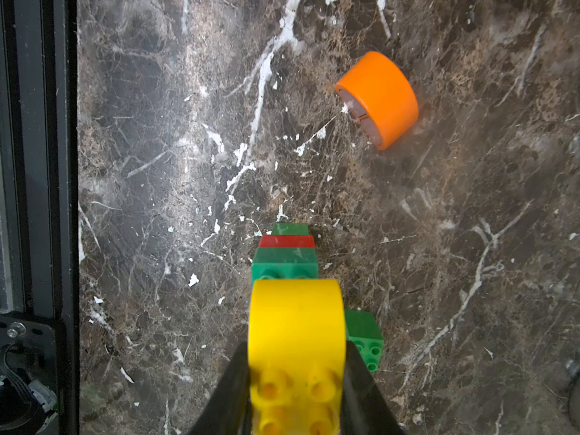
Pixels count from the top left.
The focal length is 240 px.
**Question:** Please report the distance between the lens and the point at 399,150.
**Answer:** 210mm.

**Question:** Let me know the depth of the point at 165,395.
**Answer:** 286mm.

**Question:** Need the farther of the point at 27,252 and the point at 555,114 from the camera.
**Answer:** The point at 27,252.

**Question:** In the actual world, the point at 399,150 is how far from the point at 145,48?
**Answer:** 223mm.

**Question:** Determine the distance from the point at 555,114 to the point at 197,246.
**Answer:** 333mm.

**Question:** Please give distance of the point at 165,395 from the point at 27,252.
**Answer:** 200mm.

